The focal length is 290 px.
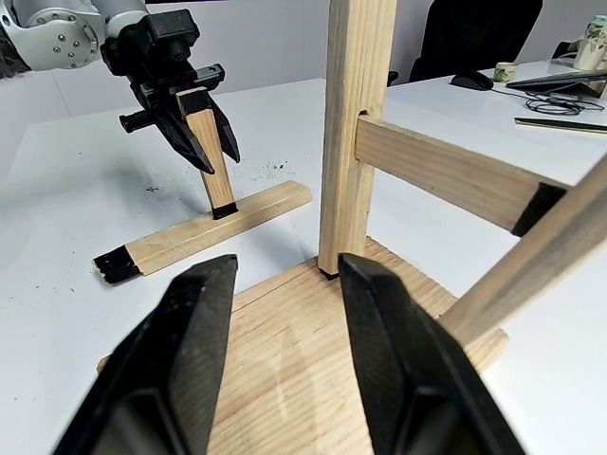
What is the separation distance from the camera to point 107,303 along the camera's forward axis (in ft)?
0.82

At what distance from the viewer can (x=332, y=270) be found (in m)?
0.24

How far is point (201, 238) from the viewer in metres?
0.29

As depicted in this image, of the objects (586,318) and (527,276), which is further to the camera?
(586,318)

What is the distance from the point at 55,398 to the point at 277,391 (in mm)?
153

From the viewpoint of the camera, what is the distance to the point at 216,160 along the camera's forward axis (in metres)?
0.29

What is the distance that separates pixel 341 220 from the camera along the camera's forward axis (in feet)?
0.70

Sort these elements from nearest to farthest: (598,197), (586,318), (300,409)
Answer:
(598,197), (300,409), (586,318)

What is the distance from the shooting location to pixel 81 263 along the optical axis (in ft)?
0.95

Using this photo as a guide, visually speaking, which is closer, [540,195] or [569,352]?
[540,195]

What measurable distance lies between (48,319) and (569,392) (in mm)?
390

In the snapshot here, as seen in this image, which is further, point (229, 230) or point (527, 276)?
point (229, 230)

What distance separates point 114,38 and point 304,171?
253mm

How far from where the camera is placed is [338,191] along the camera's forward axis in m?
0.20

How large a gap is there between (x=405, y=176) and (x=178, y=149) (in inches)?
8.37

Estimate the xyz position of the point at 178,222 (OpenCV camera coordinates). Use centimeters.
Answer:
(-14.0, -2.5, 33.6)

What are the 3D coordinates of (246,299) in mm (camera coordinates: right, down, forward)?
(-42, 43, 227)

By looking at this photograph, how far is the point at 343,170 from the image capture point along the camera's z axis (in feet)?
0.63

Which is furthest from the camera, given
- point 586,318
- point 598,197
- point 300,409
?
point 586,318

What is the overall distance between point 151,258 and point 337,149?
0.656ft

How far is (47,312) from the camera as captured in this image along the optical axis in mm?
246

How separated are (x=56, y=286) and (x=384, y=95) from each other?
321mm

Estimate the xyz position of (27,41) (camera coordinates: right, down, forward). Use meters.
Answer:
(-0.238, -0.178, 0.243)
